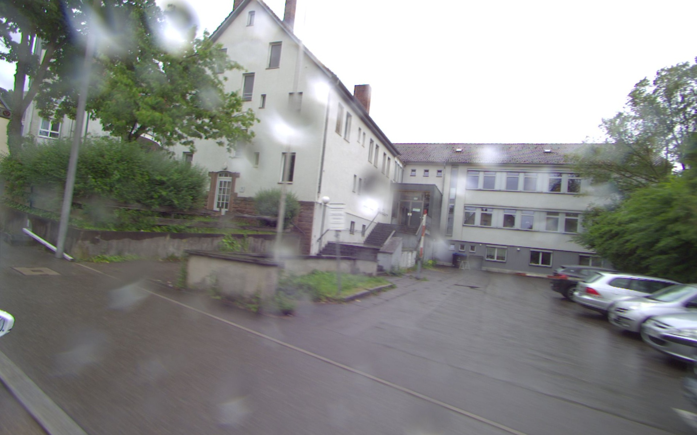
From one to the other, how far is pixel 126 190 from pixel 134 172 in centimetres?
52

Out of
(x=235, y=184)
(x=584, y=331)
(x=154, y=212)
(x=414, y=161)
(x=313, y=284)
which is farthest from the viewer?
(x=414, y=161)

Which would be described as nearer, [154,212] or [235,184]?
[154,212]

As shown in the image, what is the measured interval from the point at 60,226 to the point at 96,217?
77 centimetres

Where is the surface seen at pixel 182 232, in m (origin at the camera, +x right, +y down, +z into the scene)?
(-5.17, 0.16, 11.03)

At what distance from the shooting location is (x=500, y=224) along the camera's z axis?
1291 inches

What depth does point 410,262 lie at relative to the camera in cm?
2320

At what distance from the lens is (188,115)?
11.4 m

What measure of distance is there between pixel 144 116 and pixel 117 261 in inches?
141

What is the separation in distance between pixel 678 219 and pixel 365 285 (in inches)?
493

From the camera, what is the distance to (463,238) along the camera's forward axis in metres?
33.8

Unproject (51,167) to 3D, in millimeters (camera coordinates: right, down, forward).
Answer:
(-7507, -1447, 9016)

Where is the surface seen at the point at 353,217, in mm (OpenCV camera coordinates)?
(232, -619, 23701)

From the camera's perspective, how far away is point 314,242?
18.7 meters

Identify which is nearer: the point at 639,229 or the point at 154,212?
the point at 154,212

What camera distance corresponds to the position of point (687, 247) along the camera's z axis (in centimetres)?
1293

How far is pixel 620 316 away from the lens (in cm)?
900

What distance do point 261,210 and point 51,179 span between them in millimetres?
7977

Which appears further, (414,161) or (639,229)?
(414,161)

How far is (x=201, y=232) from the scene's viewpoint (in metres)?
11.7

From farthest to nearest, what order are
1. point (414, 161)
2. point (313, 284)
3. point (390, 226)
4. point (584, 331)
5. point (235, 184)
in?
1. point (414, 161)
2. point (390, 226)
3. point (235, 184)
4. point (584, 331)
5. point (313, 284)

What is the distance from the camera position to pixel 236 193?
20.4 m

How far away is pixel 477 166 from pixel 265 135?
2174cm
